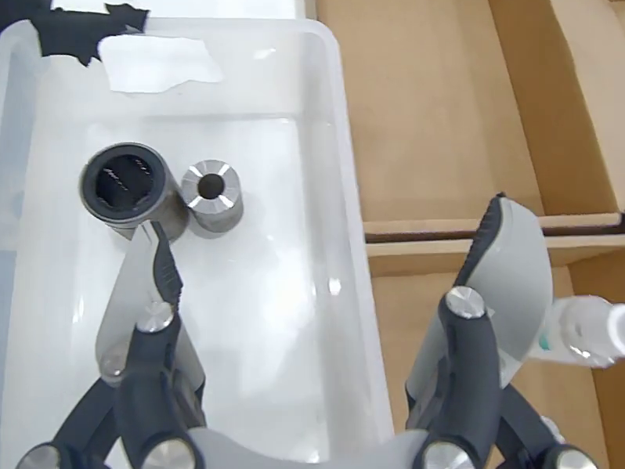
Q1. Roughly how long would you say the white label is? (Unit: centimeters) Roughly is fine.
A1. The maximum extent of the white label is roughly 7 cm.

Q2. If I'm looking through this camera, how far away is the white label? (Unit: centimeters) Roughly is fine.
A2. The white label lies at roughly 25 cm from the camera.

